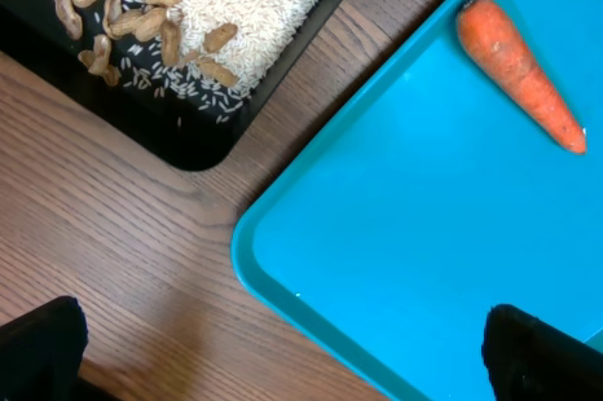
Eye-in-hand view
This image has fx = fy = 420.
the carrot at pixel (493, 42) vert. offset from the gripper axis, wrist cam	up 3.3 cm
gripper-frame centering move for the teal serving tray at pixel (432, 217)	right 10.7 cm, down 9.2 cm
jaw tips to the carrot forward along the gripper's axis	17.9 cm
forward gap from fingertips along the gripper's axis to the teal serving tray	18.9 cm
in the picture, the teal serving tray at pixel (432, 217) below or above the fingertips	above
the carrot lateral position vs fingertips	right 12.0 cm
